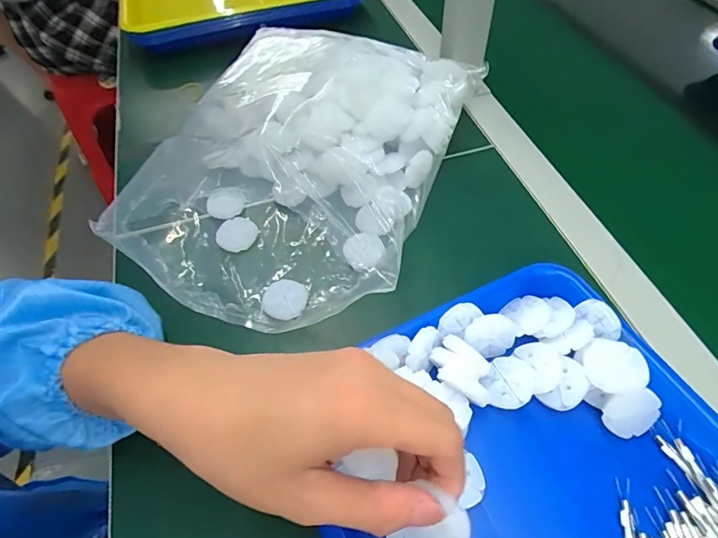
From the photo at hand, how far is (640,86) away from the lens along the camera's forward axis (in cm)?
60.0

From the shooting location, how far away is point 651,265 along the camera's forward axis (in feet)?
2.449

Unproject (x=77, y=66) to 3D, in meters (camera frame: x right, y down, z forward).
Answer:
(-0.714, -0.512, 1.146)

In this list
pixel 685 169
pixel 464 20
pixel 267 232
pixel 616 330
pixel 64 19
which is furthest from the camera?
pixel 64 19

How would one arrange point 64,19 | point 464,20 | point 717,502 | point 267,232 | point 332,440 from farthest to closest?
point 64,19
point 464,20
point 267,232
point 717,502
point 332,440

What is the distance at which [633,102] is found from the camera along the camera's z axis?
608 mm

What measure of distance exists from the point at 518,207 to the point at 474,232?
7.3 cm

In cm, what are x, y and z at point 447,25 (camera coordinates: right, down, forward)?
(10.0, -27.7, 51.7)

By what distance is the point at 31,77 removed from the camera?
1606mm

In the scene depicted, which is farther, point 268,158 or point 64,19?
point 64,19

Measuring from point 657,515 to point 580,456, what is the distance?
0.049m

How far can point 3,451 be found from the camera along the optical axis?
0.334 m

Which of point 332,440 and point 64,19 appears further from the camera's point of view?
point 64,19

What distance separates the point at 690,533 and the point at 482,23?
0.490 meters

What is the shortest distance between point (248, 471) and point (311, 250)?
0.801 feet

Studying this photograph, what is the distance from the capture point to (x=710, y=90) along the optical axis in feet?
1.923

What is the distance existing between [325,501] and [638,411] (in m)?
0.212

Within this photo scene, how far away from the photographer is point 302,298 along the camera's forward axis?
369mm

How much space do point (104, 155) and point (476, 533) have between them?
64.03 inches

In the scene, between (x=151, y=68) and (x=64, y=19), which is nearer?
(x=151, y=68)

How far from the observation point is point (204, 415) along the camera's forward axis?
0.632ft

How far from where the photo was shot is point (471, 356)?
30.9 centimetres

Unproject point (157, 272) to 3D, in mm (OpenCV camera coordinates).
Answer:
(-172, 4, 382)
